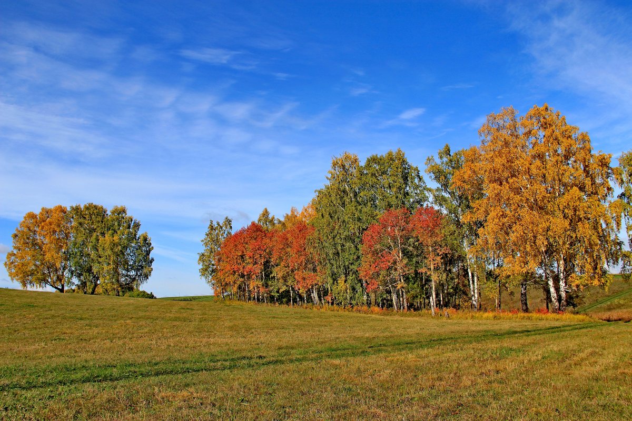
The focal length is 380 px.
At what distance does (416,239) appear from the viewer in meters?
49.9

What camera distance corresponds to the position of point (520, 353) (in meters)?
15.6

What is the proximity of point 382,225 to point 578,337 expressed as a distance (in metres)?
30.7

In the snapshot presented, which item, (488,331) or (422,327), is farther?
(422,327)

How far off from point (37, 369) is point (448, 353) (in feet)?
52.9

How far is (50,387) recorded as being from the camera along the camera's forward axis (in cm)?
1139

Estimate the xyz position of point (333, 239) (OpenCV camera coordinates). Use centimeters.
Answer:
(266, 447, 5966)

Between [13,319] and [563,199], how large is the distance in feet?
161

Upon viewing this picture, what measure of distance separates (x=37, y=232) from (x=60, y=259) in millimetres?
7054

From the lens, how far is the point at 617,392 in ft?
31.4

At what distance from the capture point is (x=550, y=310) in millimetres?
42219

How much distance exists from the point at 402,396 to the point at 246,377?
534 cm

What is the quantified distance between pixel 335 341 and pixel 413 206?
37.1m

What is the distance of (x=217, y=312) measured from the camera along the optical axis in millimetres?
46125

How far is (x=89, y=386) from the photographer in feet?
37.9

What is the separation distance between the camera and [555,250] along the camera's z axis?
3725cm

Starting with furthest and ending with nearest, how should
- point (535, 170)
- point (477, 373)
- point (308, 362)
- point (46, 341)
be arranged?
point (535, 170) → point (46, 341) → point (308, 362) → point (477, 373)

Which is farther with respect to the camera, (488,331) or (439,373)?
(488,331)

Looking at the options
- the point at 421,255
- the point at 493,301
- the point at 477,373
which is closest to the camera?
the point at 477,373

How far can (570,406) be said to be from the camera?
344 inches

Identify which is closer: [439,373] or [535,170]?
[439,373]

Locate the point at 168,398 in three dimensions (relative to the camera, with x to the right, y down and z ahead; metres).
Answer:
(-3.90, 4.98, 10.14)

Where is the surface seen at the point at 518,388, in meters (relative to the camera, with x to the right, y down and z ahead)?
(5.45, 4.80, 10.32)
